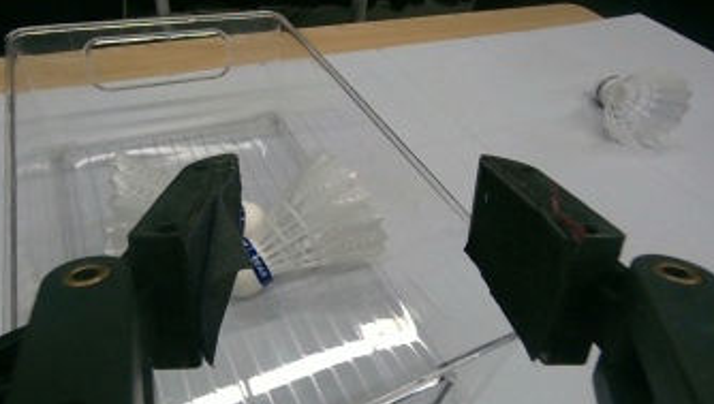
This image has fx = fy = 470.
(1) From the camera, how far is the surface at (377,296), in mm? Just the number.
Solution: 246
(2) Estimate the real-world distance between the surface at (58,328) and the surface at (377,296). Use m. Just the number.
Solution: 0.195
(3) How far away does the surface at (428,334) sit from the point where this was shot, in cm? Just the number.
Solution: 23.3
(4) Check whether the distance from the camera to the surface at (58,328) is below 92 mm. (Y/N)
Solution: Y
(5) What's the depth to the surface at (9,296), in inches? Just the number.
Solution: 5.2
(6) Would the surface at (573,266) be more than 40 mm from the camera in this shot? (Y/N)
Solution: Y
